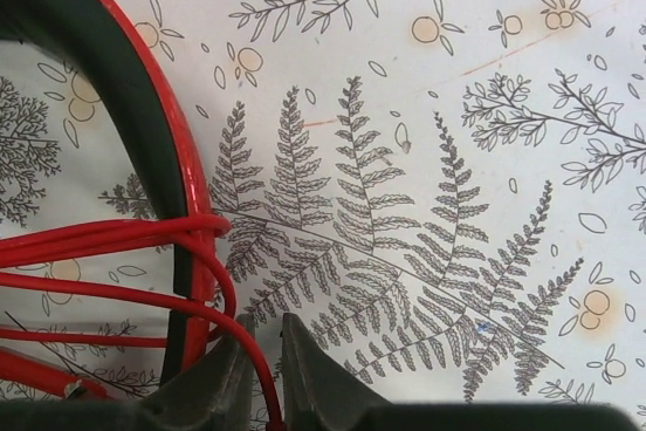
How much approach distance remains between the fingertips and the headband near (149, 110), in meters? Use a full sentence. Depth-wise, along the approach, the headband near (149, 110) lies in front of the fingers by 0.023 meters.
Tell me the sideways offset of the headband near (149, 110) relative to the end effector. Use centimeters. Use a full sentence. Relative to the jaws, the side-to-side position of the headband near (149, 110) is 3.0 centimeters to the left.
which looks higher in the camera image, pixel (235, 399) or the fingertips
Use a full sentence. The fingertips are higher in the camera image.
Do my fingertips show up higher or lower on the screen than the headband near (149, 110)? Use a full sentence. The fingertips are lower in the photo.
